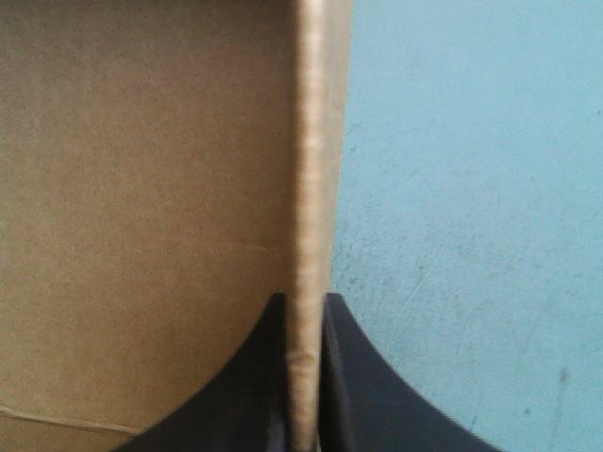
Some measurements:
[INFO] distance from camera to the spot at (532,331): 331 mm.
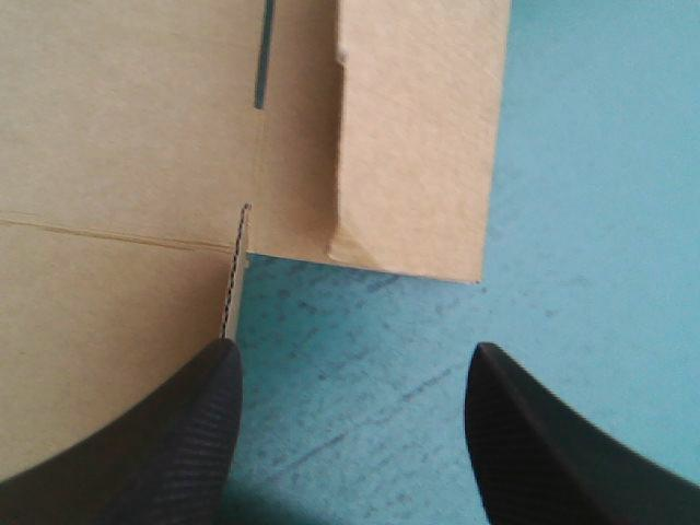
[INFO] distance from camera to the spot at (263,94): 230 mm.
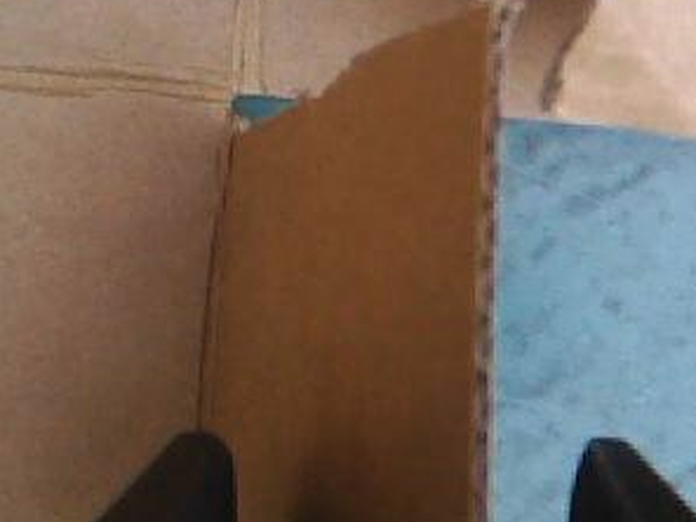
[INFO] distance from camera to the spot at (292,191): 131 mm.
